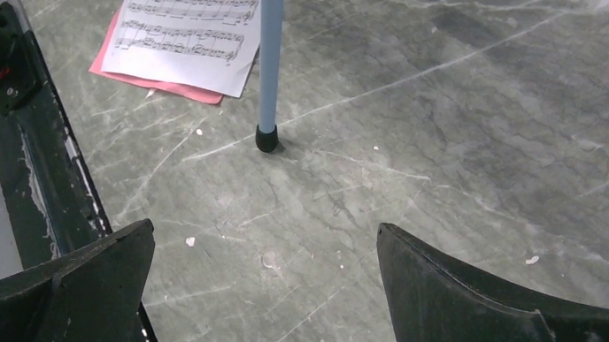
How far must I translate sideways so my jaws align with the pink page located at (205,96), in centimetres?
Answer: Probably 7 cm to the left.
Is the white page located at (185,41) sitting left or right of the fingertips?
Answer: Left for the white page located at (185,41).
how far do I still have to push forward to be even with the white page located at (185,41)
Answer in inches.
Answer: About 12 in, forward only.
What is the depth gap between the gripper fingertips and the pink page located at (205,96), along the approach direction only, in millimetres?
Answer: Around 232 mm to go.
